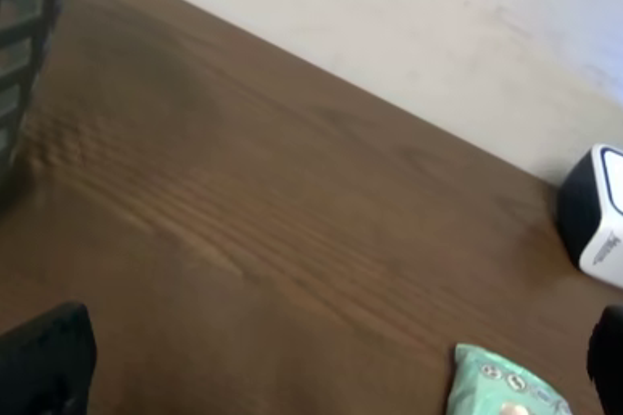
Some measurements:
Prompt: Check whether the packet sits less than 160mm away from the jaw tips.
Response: No.

